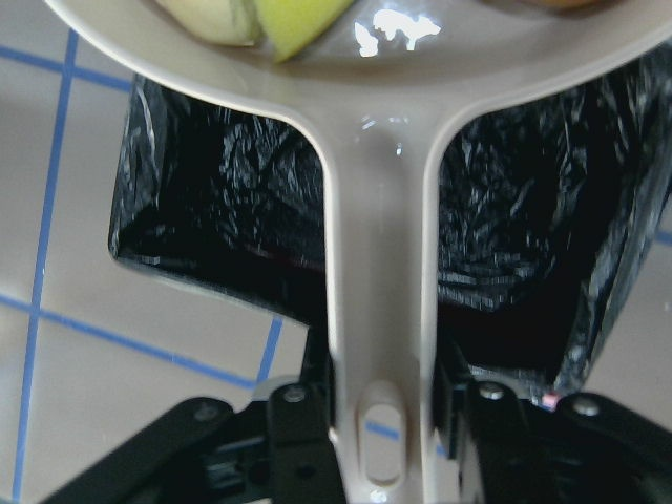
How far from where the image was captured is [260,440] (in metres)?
0.103

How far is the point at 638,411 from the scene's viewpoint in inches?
15.59

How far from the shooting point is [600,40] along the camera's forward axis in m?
0.148

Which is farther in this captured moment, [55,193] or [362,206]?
[55,193]

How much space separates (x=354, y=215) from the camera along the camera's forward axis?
0.494 ft

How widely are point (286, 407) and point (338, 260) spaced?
53 millimetres

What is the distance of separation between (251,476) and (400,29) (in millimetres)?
154

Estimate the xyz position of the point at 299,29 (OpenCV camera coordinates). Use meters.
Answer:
(-0.016, -0.078, 0.174)

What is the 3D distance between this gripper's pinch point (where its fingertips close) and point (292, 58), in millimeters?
118

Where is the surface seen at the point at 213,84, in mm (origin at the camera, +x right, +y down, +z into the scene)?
(-40, -51, 152)

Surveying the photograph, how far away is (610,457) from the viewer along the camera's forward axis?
0.309 ft

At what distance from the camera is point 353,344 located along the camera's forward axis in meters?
0.152

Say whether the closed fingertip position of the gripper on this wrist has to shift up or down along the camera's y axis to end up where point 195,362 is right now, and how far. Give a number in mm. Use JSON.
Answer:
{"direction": "down", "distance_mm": 67}

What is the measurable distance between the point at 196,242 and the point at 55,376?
27.3 centimetres

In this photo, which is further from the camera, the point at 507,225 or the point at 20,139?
the point at 20,139

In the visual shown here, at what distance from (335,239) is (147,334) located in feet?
1.238

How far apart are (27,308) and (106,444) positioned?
0.524 feet

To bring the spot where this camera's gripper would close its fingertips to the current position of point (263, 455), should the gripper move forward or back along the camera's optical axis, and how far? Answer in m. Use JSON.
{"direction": "back", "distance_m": 0.058}

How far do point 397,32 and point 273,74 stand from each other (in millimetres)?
48

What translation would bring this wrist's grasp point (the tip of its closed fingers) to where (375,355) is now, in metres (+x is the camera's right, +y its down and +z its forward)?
(-0.002, -0.005, -0.004)

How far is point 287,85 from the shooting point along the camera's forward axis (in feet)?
0.553

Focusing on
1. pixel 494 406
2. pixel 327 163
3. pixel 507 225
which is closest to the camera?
pixel 494 406

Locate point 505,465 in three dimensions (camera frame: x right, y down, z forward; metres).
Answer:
(0.026, 0.035, 0.080)

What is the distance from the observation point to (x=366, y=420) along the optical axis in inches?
6.03

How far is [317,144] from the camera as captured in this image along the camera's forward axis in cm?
14.7

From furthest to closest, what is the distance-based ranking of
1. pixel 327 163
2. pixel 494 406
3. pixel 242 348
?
pixel 242 348 > pixel 327 163 > pixel 494 406

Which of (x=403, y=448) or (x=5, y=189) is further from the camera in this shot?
(x=5, y=189)
